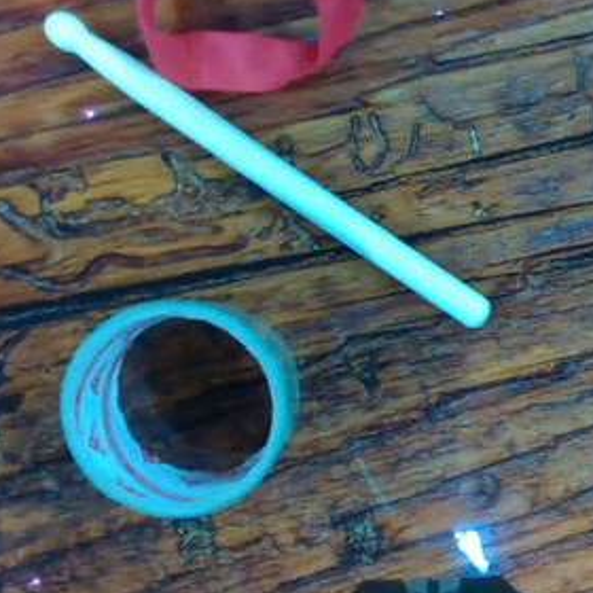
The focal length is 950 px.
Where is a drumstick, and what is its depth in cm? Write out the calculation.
Location: (157, 94)
Edges: (48, 19), (486, 320)
Size in pixels = sqrt((486 - 48)^2 + (320 - 19)^2) = 531 px
True size: about 23.1 cm
Distance from the camera = focal length * true size / size in pixels = 950 * 23.1 / 531 = 41.3 cm
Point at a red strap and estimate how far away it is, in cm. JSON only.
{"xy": [242, 62], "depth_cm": 41.8}
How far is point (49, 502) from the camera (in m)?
0.44
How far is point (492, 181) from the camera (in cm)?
44.0
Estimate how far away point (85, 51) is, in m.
0.42
